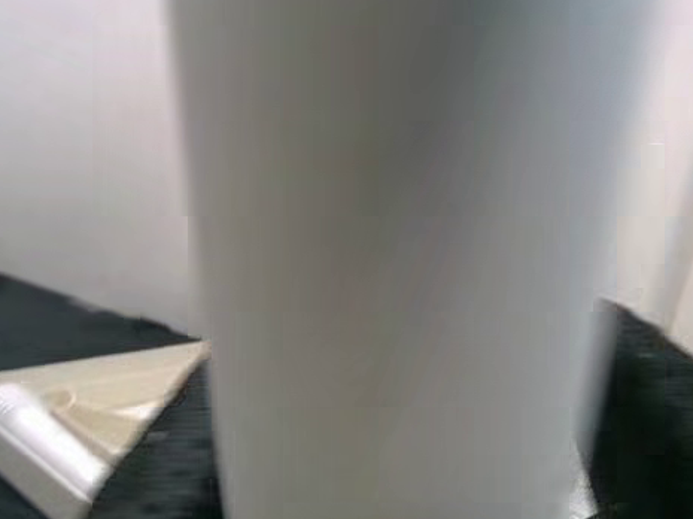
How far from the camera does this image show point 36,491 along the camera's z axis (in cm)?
44.8

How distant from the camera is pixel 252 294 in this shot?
0.202 ft

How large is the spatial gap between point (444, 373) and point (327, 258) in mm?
17

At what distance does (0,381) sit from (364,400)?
594mm

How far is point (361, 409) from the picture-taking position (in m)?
0.062

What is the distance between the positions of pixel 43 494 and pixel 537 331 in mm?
481

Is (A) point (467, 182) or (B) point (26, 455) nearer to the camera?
(A) point (467, 182)

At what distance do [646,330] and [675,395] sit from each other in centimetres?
1.3

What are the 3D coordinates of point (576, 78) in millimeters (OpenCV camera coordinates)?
(21, -17, 55)

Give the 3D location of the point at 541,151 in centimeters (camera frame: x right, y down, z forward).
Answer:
(1.8, -1.0, 5.6)

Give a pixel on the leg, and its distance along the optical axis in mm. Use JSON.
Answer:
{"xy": [394, 290], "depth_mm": 59}

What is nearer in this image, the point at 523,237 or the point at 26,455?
the point at 523,237

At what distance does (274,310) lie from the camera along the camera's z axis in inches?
2.40

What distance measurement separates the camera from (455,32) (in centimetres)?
5.2

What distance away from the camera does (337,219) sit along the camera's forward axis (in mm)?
57

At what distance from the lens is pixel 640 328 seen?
0.251 ft

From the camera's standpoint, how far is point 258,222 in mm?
59

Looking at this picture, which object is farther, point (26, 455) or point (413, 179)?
point (26, 455)
